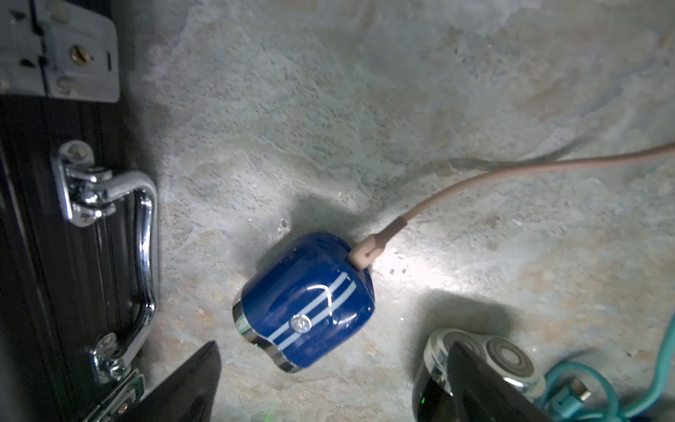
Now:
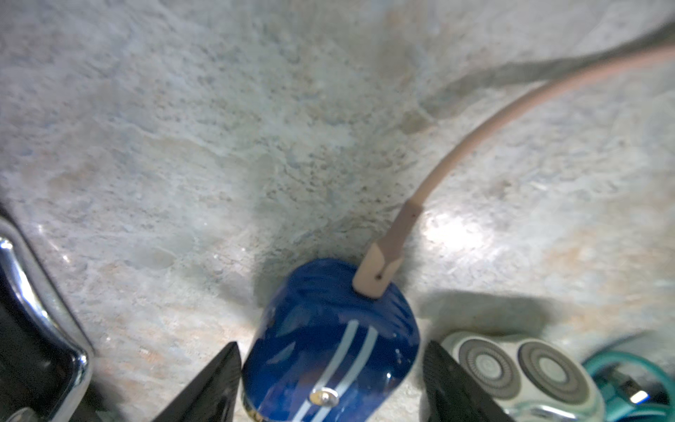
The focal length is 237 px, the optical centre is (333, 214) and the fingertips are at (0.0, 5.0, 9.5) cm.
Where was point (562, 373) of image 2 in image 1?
[517, 358]
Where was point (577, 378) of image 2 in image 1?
[527, 363]
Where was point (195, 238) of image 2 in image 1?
[281, 221]
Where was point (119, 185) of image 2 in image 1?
[244, 177]
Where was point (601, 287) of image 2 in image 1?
[559, 304]
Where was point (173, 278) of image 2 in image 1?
[252, 250]
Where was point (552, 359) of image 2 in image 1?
[511, 350]
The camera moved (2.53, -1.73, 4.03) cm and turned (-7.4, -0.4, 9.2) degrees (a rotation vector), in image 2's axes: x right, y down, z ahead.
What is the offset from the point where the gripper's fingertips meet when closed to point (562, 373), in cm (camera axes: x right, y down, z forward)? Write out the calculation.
Same point in image 1: (517, 358)
Lens distortion: small
With the camera's turn undone = (517, 358) rotated by (7.4, 0.4, -9.2) degrees = (526, 291)
Shift in y = 291 − 373 = -82 px
Pixels from centre = 291 − 214 = 77 px
Depth = (focal length × move down − pixels from centre × move ahead) ÷ shift = (237 × (-1.73) − 77 × 4.03) ÷ (-82) = (-410.01 − 310.31) ÷ (-82) = -720.32 ÷ (-82) = 8.8 cm
Right of the camera ≈ 8.6 cm
Down from the camera ≈ 5.5 cm
Offset = (right, down, depth) − fingertips = (8.6, 5.5, 8.8) − (0.0, 5.0, 9.5) = (8.6, 0.5, -0.7) cm
Would the fingertips close on that exact spot? no
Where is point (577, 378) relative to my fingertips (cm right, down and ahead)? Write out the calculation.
Same point in image 1: (527, 363)
Lens distortion: small
With the camera's turn undone = (527, 363) rotated by (7.4, 0.4, -9.2) degrees = (536, 294)
Shift in y = 294 − 378 = -84 px
Pixels from centre = 294 − 214 = 80 px
Depth = (focal length × move down − pixels from centre × move ahead) ÷ shift = (237 × (-1.73) − 80 × 4.03) ÷ (-84) = (-410.01 − 322.4) ÷ (-84) = -732.41 ÷ (-84) = 8.7 cm
Right of the camera ≈ 9.1 cm
Down from the camera ≈ 5.7 cm
Offset = (right, down, depth) − fingertips = (9.1, 5.7, 8.7) − (0.0, 5.0, 9.5) = (9.1, 0.7, -0.8) cm
Would the fingertips close on that exact spot? no
